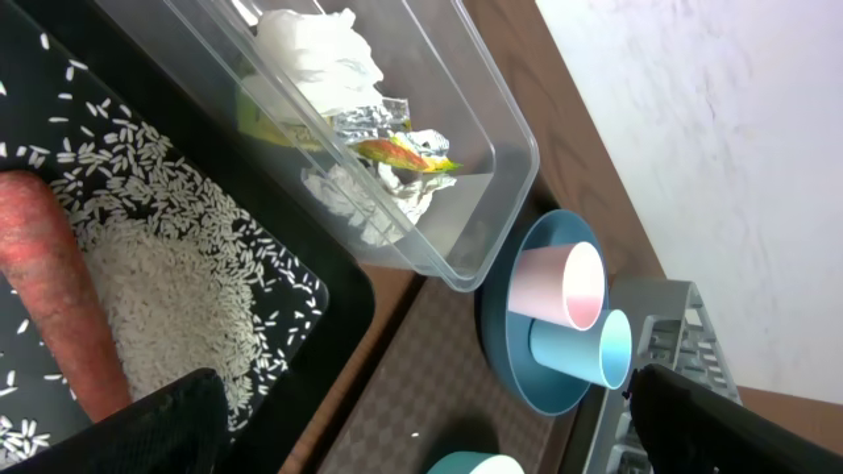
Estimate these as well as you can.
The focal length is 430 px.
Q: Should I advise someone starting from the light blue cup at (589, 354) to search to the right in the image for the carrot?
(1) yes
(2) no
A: 2
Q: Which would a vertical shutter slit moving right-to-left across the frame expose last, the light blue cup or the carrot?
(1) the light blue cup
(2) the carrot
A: 2
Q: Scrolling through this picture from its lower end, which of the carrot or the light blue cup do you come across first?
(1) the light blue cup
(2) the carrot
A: 1
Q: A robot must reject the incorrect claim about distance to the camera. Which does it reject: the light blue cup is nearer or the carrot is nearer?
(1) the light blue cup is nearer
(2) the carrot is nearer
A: 1
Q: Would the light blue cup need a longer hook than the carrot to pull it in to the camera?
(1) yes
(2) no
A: 1
